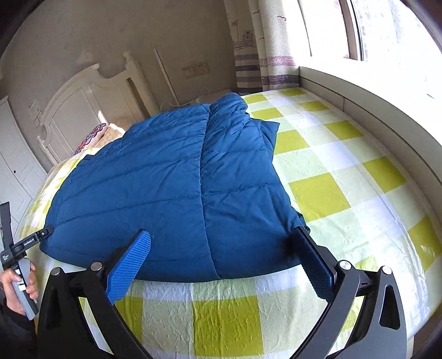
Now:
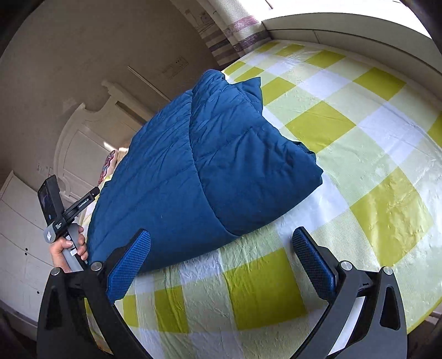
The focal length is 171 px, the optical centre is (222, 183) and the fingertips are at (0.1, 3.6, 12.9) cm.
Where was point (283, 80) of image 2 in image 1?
[298, 135]
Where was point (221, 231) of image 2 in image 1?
[210, 272]
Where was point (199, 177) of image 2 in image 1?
[203, 214]
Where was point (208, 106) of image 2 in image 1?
[228, 138]
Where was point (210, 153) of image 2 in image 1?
[220, 192]
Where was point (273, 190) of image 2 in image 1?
[269, 254]
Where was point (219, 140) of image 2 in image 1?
[233, 185]
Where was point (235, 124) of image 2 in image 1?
[252, 174]
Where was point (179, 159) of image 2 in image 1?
[185, 184]
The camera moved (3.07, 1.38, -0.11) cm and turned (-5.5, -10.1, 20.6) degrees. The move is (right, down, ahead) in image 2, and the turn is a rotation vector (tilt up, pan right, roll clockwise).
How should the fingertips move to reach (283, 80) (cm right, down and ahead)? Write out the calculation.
Same point in image 1: (298, 135)
Lens distortion: too large to triangulate
Depth ~ 20.9 cm
Right of the camera ~ 9.0 cm
Down from the camera ~ -15.2 cm
From the fingertips = (right, down, depth) - fingertips = (9.0, -15.2, 20.9) - (0.1, 3.6, 12.9) = (8.9, -18.8, 8.0) cm
Between the fingers? no
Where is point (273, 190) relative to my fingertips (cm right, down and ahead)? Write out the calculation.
Same point in image 1: (269, 254)
Lens distortion: too large to triangulate
Depth ~ 11.0 cm
Right of the camera = (x - centre x) * depth / focal length = (273 - 222) * 11.0 / 171 = 3.3 cm
Down from the camera = (y - centre y) * depth / focal length = (190 - 183) * 11.0 / 171 = 0.5 cm
From the fingertips = (right, down, depth) - fingertips = (3.3, 0.5, 11.0) - (0.1, 3.6, 12.9) = (3.2, -3.1, -1.9) cm
Between the fingers? no
